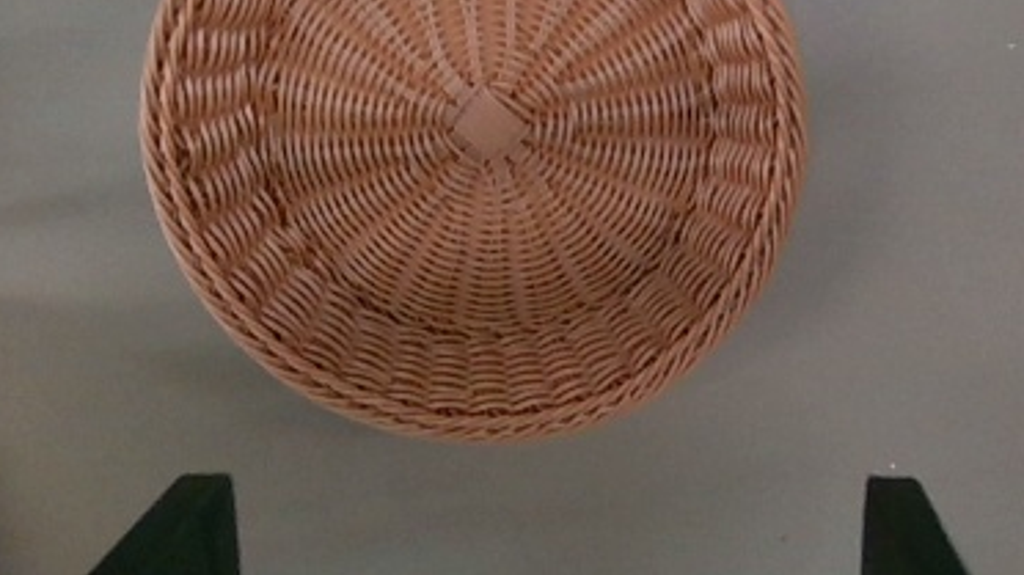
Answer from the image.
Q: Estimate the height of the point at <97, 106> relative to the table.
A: 0.000m
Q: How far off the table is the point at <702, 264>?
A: 0.037m
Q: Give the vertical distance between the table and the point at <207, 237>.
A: 0.050m
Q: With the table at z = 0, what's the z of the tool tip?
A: 0.375m
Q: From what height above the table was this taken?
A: 0.522m
